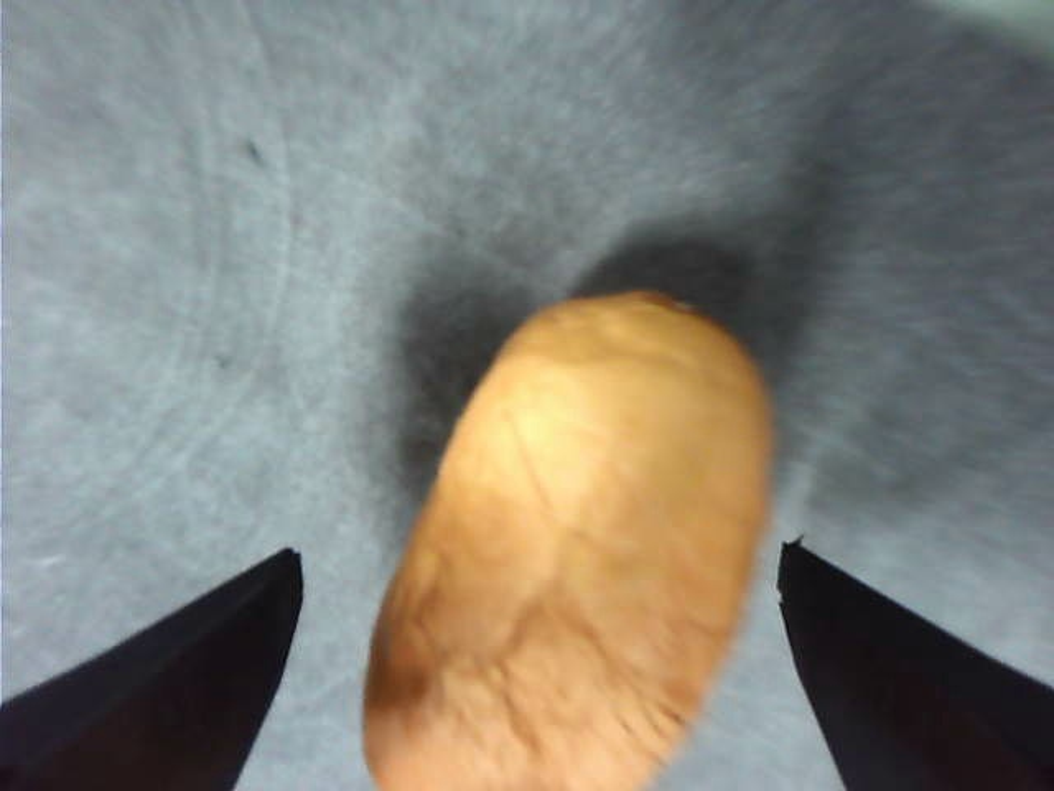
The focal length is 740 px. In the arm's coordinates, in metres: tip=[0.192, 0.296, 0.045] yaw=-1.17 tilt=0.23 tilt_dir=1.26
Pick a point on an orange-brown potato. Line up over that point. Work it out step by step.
Orange-brown potato: pixel (577, 562)
Spot straight below the gripper: (546, 571)
Gap right in the picture ≈ 0.008 m
Gap up in the picture ≈ 0.013 m
Picture right, in the arm's axes = (cos(yaw), sin(yaw)) = (cos(-1.17), sin(-1.17)) = (0.390, -0.921)
Picture up, in the arm's axes = (-sin(yaw), cos(yaw)) = (0.921, 0.390)
Move = gap right × picture right + gap up × picture up = 0.008 × (0.390, -0.921) + 0.013 × (0.921, 0.390) = (0.015, -0.002) m
Target = tip + move = (0.192, 0.296) + (0.015, -0.002) = (0.207, 0.294) m
Distance to move = √(0.015² + (-0.002)²) = 0.015 m
Lined up to begin with (within 0.02 m)? 0.015 < 0.02, so yes
